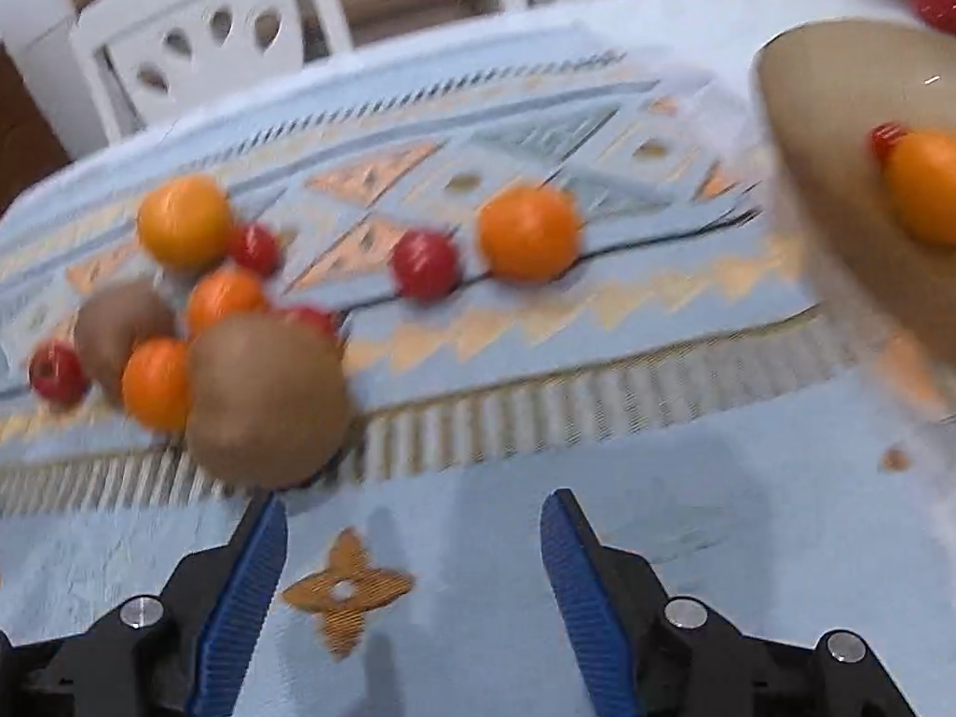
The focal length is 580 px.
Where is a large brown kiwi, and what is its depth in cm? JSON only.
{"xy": [271, 410], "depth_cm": 17.9}
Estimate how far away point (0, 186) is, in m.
1.33
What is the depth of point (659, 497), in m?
0.16
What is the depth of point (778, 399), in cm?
16.5
